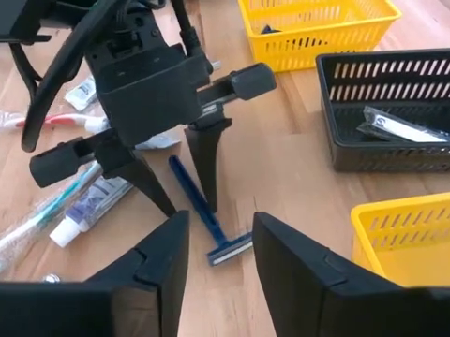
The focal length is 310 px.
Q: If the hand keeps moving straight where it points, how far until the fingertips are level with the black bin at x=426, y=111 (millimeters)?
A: 202 mm.
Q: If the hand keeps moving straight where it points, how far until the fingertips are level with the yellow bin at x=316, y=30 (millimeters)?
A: 246 mm.
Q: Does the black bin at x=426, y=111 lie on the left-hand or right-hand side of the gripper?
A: Right.
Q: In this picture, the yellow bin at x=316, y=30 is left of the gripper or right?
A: Right, judging by the image.
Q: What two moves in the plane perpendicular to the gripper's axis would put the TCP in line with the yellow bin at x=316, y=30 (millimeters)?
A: Move 110 mm right and 82 mm up.
